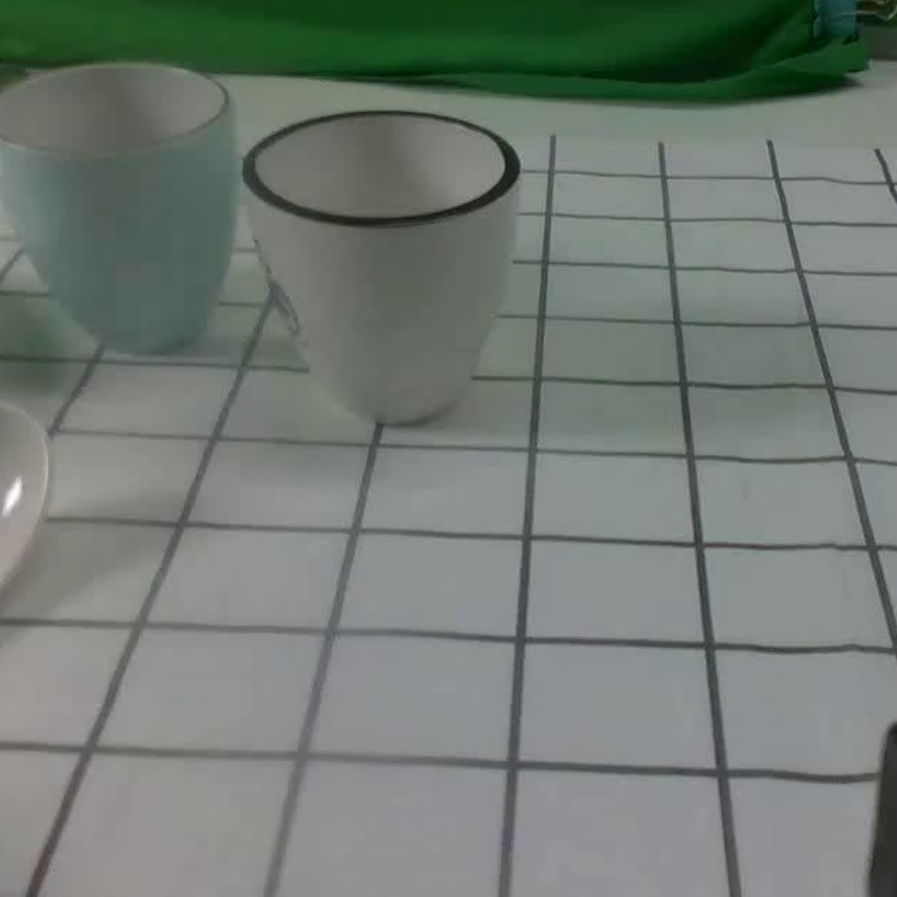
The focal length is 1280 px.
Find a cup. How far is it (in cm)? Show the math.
Location: (125, 254)
Endpoints: (107, 64), (115, 347)
Apparent span = sqrt((115 - 107)^2 + (347 - 64)^2) = 283 px
Real span: about 8.9 cm
Depth = focal length * real span / apparent span = 1280 * 8.9 / 283 = 40.3 cm
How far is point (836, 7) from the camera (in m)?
0.614
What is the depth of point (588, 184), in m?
0.537
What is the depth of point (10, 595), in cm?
33.1
